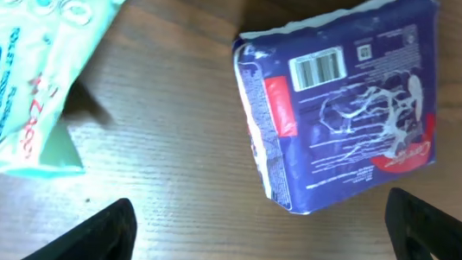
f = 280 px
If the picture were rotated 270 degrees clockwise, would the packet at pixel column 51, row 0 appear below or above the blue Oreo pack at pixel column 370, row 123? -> below
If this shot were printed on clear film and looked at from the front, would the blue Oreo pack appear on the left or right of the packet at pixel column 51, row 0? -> right
